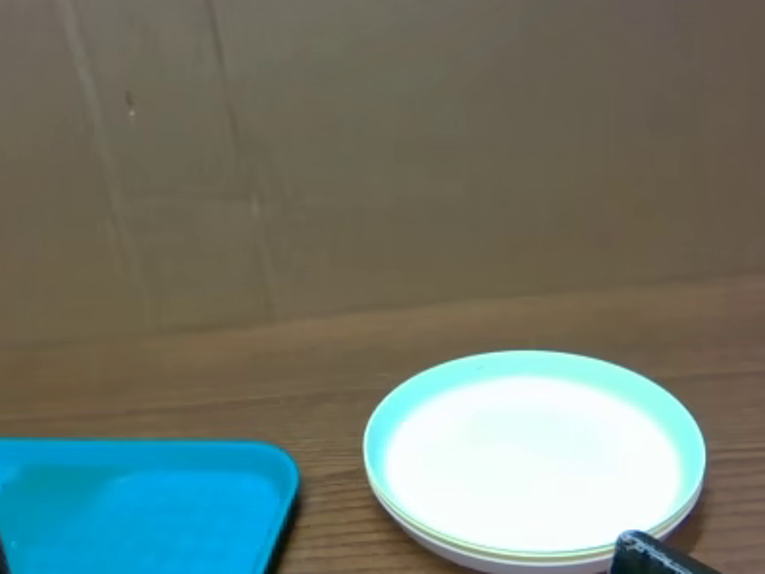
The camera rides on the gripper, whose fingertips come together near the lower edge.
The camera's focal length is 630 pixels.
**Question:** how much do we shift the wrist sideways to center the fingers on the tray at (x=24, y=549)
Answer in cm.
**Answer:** left by 17.8

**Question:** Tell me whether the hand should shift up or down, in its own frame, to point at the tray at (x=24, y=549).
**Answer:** down

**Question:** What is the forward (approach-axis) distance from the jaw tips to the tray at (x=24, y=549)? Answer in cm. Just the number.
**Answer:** 22.6

